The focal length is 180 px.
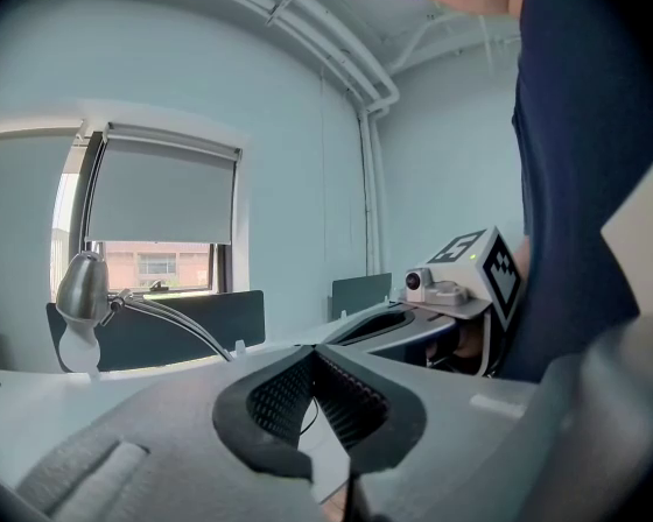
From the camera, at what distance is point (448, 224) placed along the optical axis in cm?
133.7

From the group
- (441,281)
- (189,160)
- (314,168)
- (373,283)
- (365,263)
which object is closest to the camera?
(441,281)

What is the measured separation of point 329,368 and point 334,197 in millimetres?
1257

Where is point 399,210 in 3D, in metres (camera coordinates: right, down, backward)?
(0.701, -0.486, -1.598)

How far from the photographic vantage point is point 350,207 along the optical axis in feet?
4.53

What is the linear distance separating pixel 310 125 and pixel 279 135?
1.150 ft

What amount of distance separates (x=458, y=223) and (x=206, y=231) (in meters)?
1.80

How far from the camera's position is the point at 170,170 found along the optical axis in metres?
0.63

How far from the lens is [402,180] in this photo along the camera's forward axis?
1.57 meters

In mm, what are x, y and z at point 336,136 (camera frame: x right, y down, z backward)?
(92, -1038, -1292)

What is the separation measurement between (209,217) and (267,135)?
0.56 metres

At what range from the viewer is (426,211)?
1450mm

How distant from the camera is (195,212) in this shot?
0.74 m

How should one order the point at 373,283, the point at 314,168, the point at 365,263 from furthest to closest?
the point at 365,263 > the point at 373,283 > the point at 314,168

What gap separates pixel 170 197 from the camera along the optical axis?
0.65 meters

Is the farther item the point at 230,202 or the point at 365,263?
the point at 365,263

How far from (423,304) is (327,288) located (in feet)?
3.34

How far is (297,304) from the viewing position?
951 millimetres

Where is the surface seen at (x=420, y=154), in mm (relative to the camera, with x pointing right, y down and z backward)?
(913, -1025, -1445)

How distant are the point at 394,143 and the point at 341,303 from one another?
66.96 inches

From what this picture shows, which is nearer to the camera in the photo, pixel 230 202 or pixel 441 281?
pixel 441 281

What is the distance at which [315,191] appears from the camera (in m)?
1.09

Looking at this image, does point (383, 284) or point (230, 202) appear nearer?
point (230, 202)
